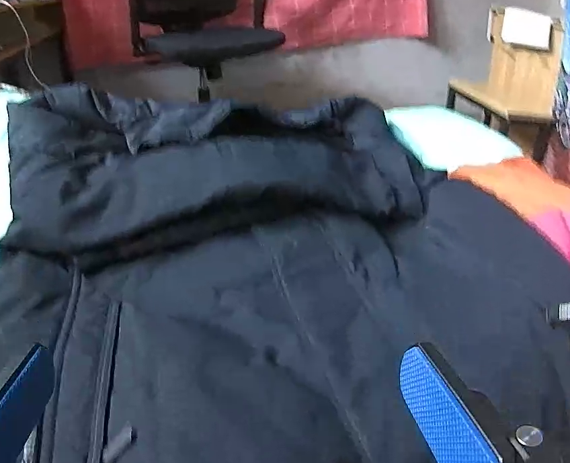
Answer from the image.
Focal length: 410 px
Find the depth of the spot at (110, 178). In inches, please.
14.0

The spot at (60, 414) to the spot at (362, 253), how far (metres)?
0.246

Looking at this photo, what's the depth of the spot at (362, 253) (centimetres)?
32.7

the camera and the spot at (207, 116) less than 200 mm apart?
No.

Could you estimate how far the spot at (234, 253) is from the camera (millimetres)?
331

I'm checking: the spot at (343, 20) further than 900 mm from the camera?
Yes.

